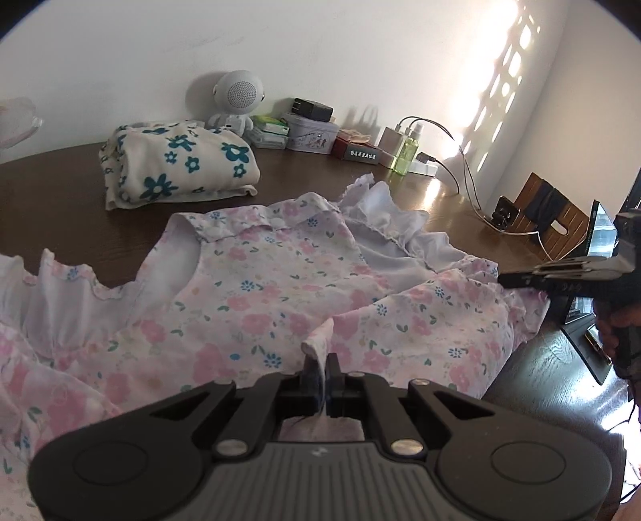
Please tell me the depth of pixel <490, 131> as seen from the camera. (Unit: centimetres) -> Close to 87.9 centimetres.
Estimate the distance between the camera and the pink floral dress at <280, 289>. (Unit: centimetres) -> The pink floral dress at <280, 289> sits about 20.9 centimetres away.
ok so pixel <385, 481> and the folded cloth at <176, 165>, which one is further away from the camera in this shot -> The farther one is the folded cloth at <176, 165>.
Quick one: depth of pixel <408, 410>? (Unit: centimetres) -> Roughly 8.6 centimetres.
Pixel <287, 207> or pixel <311, 110>: which one is nearer the camera? -> Pixel <287, 207> is the nearer one.
Check the photo: how much farther is pixel <152, 208> than pixel <495, 423>? (Unit: centimetres) -> The gap is 18.2 centimetres.
